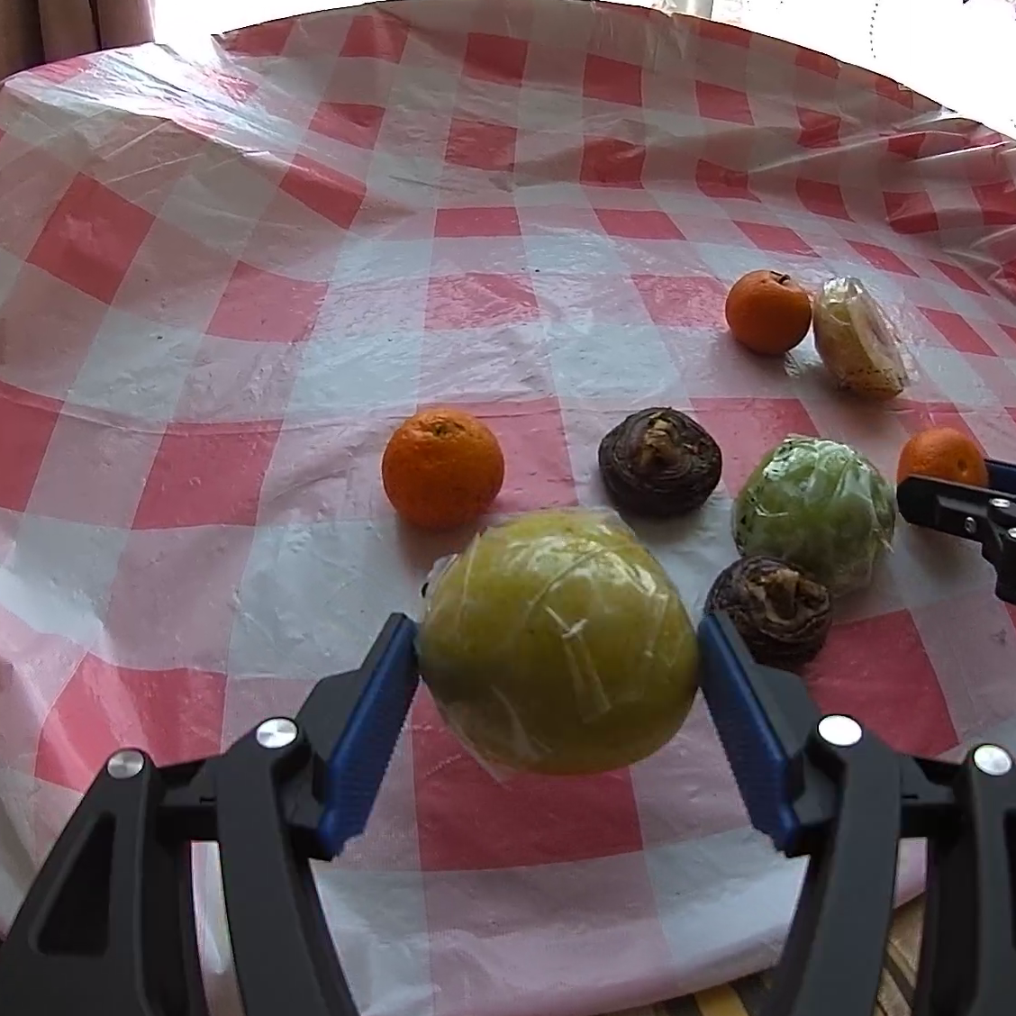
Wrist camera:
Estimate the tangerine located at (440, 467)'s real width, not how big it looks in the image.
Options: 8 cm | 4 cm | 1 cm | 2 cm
4 cm
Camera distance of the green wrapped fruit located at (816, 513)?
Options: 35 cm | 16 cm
16 cm
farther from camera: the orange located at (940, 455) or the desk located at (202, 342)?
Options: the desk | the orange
the desk
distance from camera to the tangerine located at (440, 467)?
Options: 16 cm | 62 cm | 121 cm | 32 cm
16 cm
